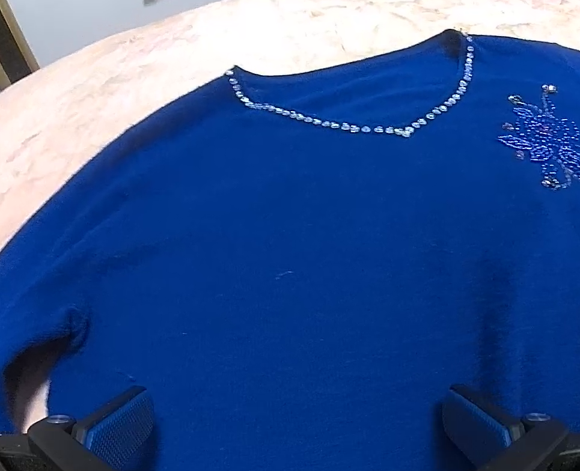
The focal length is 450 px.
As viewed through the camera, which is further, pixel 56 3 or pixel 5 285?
pixel 56 3

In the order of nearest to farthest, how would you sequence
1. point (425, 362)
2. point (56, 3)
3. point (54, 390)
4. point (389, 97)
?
point (425, 362), point (54, 390), point (389, 97), point (56, 3)

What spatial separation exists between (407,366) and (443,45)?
29.1 centimetres

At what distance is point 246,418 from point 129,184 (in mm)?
192

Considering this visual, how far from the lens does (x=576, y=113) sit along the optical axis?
26.0 centimetres

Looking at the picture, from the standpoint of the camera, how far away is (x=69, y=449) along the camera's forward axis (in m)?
0.076

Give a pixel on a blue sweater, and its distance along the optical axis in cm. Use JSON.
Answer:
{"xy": [335, 256], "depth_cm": 21.3}

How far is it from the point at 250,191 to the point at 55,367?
0.146 metres

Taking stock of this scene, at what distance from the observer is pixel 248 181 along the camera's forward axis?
0.271 meters

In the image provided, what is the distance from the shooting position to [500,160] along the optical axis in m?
0.240

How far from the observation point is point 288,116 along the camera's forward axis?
0.314m

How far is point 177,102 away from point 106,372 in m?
0.221

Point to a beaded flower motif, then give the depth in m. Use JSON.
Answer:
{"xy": [548, 148], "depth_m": 0.242}

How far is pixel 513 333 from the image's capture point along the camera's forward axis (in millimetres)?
162

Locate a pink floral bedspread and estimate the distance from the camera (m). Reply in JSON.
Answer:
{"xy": [52, 112], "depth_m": 0.468}

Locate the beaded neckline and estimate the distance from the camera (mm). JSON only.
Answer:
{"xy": [378, 129], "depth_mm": 282}

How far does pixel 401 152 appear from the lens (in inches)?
10.24

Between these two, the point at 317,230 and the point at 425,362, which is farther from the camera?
the point at 317,230

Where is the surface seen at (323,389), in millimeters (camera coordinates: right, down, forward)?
(13, 59, 165)

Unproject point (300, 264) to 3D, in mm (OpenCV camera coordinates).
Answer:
(5, 13, 214)

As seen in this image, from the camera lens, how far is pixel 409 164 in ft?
0.826
